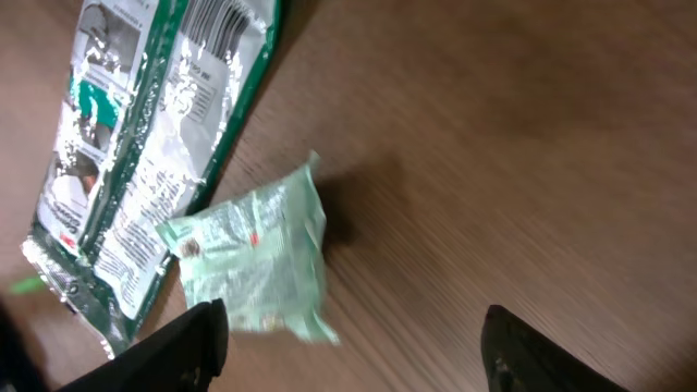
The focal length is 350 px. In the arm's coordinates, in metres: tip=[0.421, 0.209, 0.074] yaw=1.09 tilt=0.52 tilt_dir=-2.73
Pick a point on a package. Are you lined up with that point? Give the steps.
Package: pixel (245, 245)
Where the gripper would land: (416, 250)
Gap right in the image ≈ -0.076 m
Gap up in the image ≈ 0.001 m
Image right, in the arm's axes = (cos(yaw), sin(yaw)) = (cos(1.09), sin(1.09)) = (0.462, 0.887)
Image up, in the arm's axes = (-sin(yaw), cos(yaw)) = (-0.887, 0.462)
Move = gap right × image right + gap up × image up = -0.076 × (0.462, 0.887) + 0.001 × (-0.887, 0.462) = (-0.036, -0.067) m
Target = tip + move = (0.421, 0.209) + (-0.036, -0.067) = (0.385, 0.142) m
Distance to move = √((-0.036)² + (-0.067)²) = 0.076 m
Lined up (within 0.02 m)? 0.076 ≥ 0.02, so no
